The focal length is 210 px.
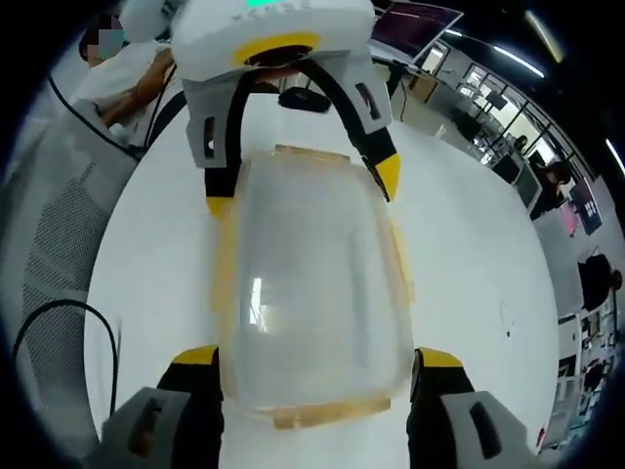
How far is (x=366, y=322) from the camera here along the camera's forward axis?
154 millimetres

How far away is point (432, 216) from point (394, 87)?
0.526 m

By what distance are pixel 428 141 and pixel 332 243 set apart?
0.427m

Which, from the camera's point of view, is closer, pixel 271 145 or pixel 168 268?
pixel 168 268

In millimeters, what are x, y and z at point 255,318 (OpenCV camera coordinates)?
(-43, 50, 140)

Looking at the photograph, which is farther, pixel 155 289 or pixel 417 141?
pixel 417 141

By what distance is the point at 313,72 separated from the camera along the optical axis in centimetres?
8.9

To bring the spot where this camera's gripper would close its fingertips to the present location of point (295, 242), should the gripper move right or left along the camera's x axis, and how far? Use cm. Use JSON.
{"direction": "left", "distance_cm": 2.7}

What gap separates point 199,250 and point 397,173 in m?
0.186

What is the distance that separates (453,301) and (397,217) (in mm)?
130

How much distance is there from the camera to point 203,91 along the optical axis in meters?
0.079

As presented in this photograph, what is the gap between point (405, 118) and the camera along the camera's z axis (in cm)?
205.1

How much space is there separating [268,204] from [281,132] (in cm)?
16.5

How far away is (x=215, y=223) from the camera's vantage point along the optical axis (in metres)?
0.188

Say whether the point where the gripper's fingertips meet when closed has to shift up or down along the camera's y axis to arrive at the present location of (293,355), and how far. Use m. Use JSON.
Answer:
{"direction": "down", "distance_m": 0.019}

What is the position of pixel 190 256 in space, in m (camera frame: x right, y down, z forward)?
(-0.115, 0.006, 0.168)

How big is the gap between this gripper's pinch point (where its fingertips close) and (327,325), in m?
0.020

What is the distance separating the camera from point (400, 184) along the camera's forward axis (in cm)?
27.8

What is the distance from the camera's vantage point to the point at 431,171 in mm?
324

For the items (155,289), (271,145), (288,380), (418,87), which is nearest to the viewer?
(288,380)

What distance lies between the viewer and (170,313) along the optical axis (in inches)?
5.56

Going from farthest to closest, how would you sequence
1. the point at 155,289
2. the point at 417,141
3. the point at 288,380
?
the point at 417,141
the point at 155,289
the point at 288,380

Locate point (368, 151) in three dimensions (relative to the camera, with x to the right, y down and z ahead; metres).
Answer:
(0.038, -0.068, 0.127)

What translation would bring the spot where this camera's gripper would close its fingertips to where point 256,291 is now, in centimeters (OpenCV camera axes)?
(-5.5, -2.3, 2.3)

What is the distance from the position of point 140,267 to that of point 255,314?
5.20 inches

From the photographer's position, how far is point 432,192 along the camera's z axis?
0.292 meters

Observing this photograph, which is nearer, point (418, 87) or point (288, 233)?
point (288, 233)
